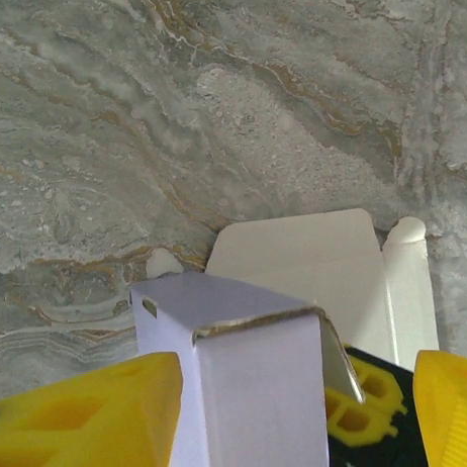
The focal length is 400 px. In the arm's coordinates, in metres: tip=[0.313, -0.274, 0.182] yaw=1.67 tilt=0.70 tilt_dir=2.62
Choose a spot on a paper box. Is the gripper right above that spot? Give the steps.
Paper box: pixel (260, 351)
Going straight down, the gripper lands at: (177, 308)
Error right in the image ≈ -0.001 m
Error up in the image ≈ 0.001 m
Image right, in the arm's axes = (cos(yaw), sin(yaw)) = (cos(1.67), sin(1.67)) = (-0.099, 0.995)
Image up, in the arm's axes = (-sin(yaw), cos(yaw)) = (-0.995, -0.099)
Move = error right × image right + error up × image up = -0.001 × (-0.099, 0.995) + 0.001 × (-0.995, -0.099) = (-0.001, -0.001) m
New position = tip + move = (0.313, -0.274) + (-0.001, -0.001) = (0.312, -0.275) m
Distance to move = √((-0.001)² + (-0.001)²) = 0.001 m
Lined up (within 0.02 m)? 0.001 < 0.02, so yes
